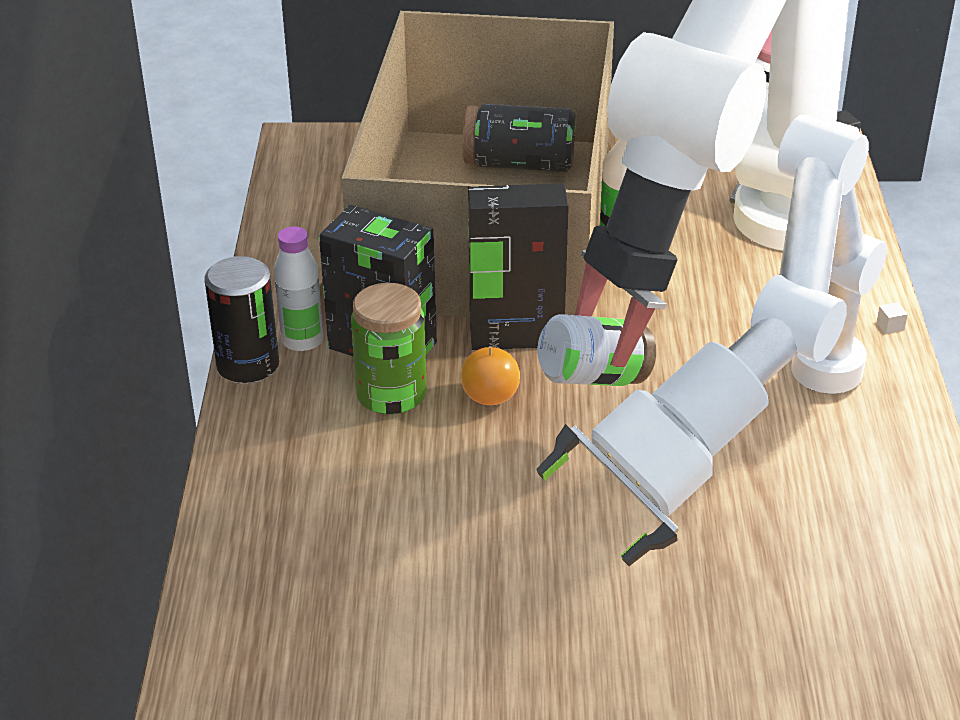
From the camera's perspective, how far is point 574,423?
1.664 m

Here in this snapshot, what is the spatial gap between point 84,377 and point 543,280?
0.520 m

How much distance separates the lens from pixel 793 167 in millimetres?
1470

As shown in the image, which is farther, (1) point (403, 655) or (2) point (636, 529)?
(2) point (636, 529)

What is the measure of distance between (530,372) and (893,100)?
1.934m

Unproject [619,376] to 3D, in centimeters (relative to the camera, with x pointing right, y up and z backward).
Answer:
(13.3, -1.6, -156.4)

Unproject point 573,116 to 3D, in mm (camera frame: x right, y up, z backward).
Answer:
(113, 295, -1991)

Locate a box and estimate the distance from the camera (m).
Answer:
[374,260], 1.652 m

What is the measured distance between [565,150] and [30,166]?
66.3 cm

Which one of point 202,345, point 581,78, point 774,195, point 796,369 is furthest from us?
point 202,345

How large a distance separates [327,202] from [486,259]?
36.6 centimetres

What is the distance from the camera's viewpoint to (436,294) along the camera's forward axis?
1790 millimetres

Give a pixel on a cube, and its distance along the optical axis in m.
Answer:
(892, 318), 1.763 m

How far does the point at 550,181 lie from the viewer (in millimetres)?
2010

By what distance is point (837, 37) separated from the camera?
1.743 meters

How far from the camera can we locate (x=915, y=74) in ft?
11.028

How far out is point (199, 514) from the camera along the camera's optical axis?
1.565m

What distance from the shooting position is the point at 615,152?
180.7 centimetres

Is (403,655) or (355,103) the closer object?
(403,655)
